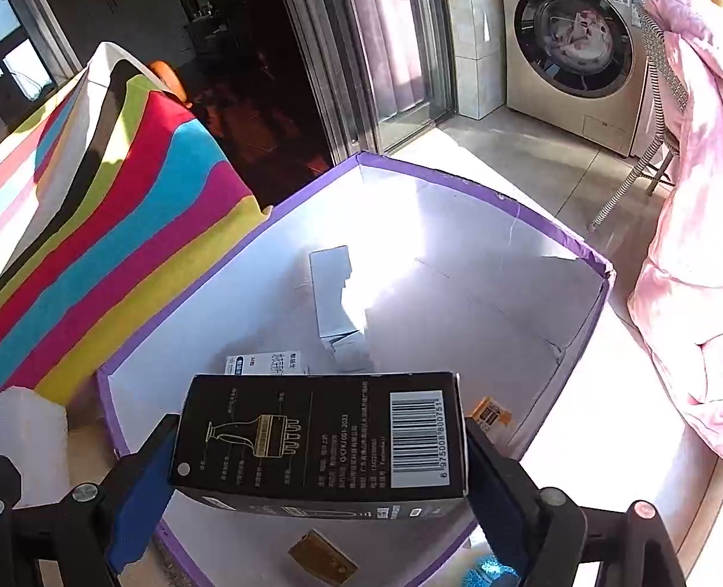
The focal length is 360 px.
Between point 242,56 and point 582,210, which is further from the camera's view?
point 242,56

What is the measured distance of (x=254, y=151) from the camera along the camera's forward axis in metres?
1.46

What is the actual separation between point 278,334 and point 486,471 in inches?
10.95

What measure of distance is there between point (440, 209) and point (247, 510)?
0.27m

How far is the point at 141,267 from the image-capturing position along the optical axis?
0.22 meters

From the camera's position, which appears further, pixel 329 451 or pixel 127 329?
pixel 127 329

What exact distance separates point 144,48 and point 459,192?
4.13 m

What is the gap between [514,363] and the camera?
0.954 ft

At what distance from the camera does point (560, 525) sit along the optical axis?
2.26 inches

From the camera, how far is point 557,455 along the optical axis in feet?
2.04

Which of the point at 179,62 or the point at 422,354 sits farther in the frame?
the point at 179,62

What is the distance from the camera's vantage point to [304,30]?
80.5 cm

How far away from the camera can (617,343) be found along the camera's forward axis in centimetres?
74.1

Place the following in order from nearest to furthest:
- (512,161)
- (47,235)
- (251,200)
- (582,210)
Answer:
(251,200) → (47,235) → (582,210) → (512,161)

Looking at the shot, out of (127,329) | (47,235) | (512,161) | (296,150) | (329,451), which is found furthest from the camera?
(296,150)

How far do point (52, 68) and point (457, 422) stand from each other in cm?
86.0

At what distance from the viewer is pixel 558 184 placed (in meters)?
1.07

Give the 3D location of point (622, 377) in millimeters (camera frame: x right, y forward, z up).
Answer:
(631, 689, -182)

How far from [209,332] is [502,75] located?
1.59m

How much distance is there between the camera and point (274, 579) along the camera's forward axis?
0.18m

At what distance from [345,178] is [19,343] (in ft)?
1.06

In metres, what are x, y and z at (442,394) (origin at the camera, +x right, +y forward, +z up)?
(0.023, 0.097, -0.028)

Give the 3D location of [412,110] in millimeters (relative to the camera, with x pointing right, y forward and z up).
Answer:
(220, 1325, 733)
